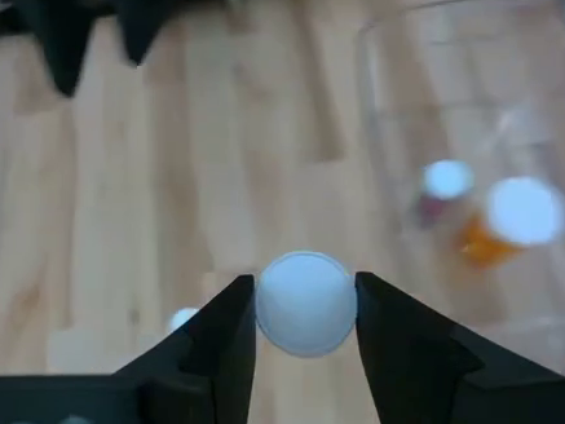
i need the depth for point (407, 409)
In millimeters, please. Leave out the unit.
73
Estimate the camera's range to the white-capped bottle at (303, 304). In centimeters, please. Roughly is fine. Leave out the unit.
10
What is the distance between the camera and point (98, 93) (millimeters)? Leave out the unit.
407
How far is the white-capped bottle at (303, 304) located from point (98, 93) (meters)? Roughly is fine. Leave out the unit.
0.38
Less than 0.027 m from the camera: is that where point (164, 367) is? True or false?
false
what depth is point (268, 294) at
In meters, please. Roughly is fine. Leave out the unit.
0.10
